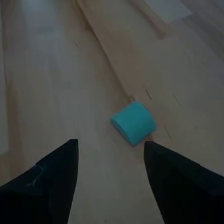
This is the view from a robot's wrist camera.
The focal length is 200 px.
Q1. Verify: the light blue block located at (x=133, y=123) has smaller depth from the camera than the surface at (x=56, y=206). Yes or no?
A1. No.

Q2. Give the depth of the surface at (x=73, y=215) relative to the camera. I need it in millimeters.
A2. 166 mm.

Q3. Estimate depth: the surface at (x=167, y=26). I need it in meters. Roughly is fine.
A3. 0.28 m.

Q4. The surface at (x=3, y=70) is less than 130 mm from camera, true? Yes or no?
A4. No.

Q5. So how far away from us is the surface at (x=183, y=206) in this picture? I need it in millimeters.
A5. 70 mm.

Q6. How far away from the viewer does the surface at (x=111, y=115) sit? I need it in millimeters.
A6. 214 mm.

